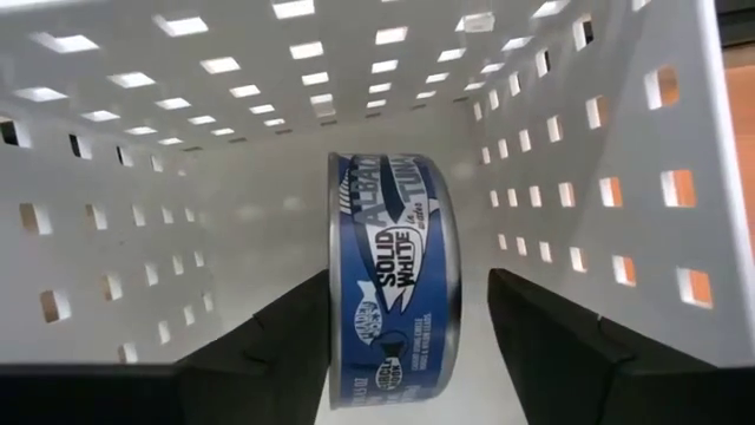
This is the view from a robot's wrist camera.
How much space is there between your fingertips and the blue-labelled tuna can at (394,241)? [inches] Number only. 0.9
